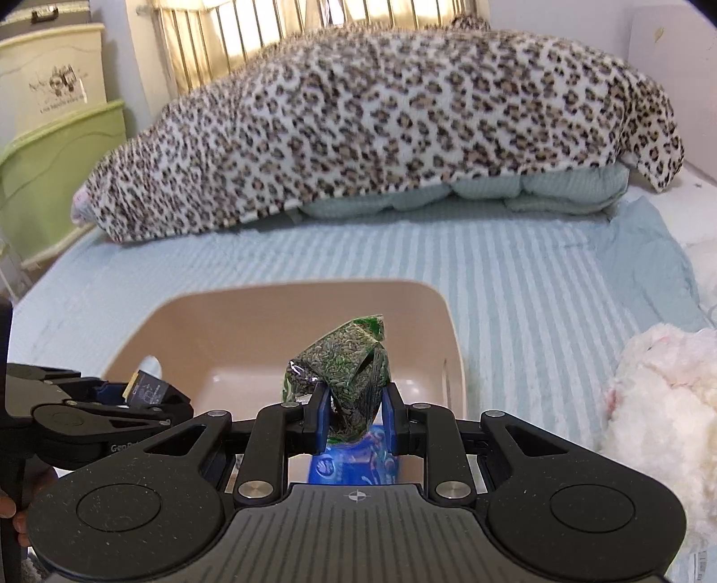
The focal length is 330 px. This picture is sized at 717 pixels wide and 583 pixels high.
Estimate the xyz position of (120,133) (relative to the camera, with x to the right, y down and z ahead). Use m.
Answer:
(-1.061, -0.806, 1.052)

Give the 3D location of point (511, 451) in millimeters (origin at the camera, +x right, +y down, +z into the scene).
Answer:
(36, 32, 68)

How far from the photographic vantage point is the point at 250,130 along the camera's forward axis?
0.533m

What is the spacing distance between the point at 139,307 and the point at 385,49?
652mm

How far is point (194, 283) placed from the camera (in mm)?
547

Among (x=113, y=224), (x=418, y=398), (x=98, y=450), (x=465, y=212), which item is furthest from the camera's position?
(x=113, y=224)

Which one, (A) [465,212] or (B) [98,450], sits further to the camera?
(A) [465,212]

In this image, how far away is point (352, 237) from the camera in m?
0.580

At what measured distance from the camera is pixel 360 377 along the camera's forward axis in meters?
0.131

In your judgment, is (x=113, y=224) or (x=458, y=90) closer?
(x=458, y=90)

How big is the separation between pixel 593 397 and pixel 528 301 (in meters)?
0.159

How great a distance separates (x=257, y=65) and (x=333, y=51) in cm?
22.3

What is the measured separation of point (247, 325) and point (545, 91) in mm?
567

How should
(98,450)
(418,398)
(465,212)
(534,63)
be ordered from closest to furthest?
(98,450) < (418,398) < (534,63) < (465,212)

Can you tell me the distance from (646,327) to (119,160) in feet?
3.807

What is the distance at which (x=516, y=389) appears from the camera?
0.297 metres

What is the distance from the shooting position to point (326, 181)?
1.870 ft

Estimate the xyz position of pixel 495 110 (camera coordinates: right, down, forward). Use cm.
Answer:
(22.2, -33.0, 43.5)

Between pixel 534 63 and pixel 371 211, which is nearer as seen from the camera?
pixel 534 63

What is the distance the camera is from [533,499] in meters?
0.050

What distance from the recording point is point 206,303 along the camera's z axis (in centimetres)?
32.5

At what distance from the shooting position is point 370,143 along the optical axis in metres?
0.509

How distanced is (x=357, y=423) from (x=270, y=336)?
0.231m
